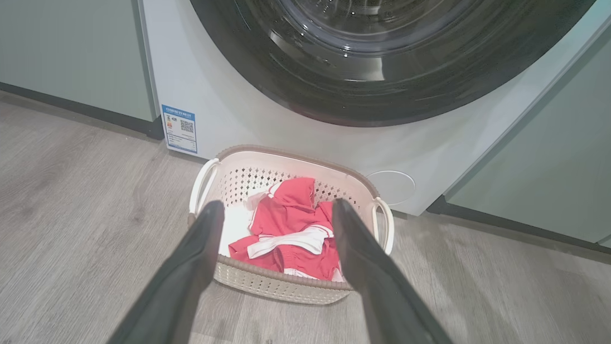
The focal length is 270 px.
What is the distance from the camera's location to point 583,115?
0.464 m

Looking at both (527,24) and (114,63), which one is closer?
(527,24)

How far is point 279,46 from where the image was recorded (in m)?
0.412

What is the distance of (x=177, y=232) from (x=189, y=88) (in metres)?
0.284

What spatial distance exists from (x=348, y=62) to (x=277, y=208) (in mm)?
282

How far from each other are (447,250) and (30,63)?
103.3cm

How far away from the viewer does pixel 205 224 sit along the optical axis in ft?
0.291

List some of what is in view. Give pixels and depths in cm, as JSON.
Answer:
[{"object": "door", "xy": [376, 76], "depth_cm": 42.3}, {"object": "blue sticker", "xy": [179, 127], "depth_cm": 58.3}, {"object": "machine", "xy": [220, 110], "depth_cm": 53.6}]

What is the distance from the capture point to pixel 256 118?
536mm

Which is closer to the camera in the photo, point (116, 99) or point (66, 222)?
point (66, 222)

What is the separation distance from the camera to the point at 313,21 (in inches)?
16.80

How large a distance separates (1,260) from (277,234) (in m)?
0.496

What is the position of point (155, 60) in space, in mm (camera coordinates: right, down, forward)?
(-268, -201, 482)

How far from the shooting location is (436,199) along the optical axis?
0.684 m

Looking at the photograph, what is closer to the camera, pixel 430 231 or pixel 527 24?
pixel 527 24

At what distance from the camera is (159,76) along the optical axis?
1.651 feet

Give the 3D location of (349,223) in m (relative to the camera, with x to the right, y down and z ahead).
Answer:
(0.015, 0.017, 0.090)

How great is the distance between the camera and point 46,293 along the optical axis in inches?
15.46
